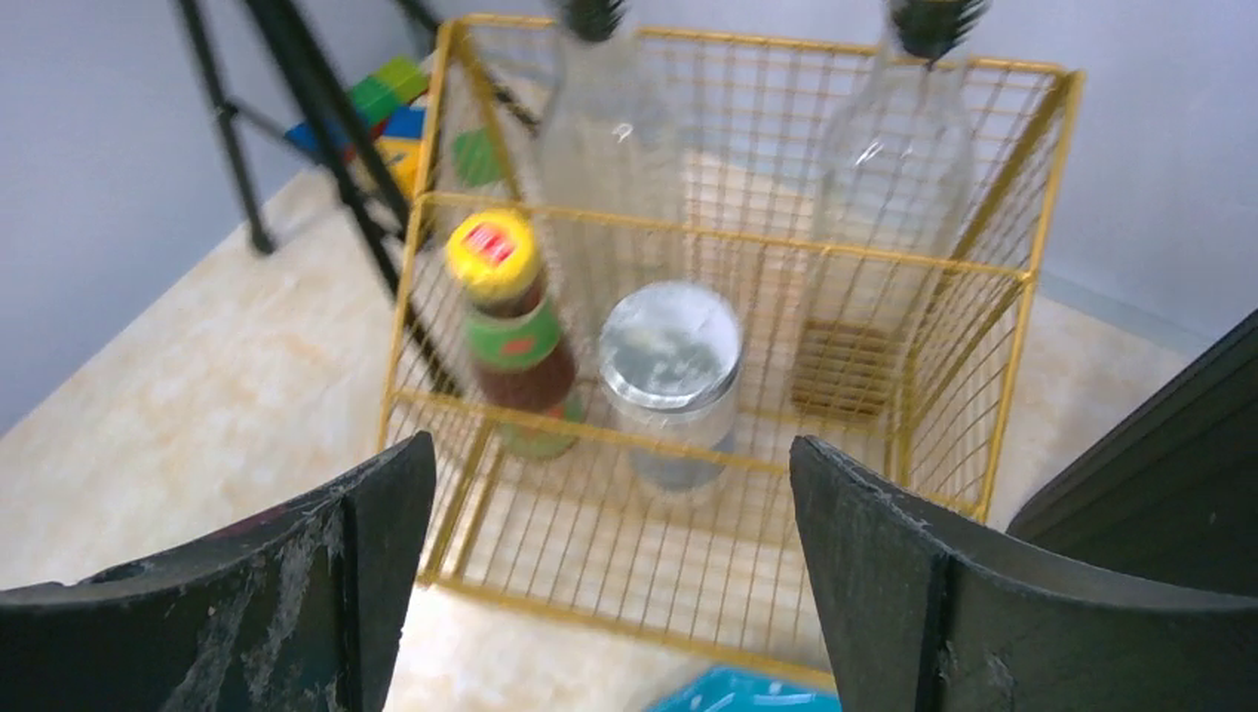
Determine the physical width of the shiny metal lid at x=669, y=340. In cm, please. Tell me briefly.
About 5.6cm.

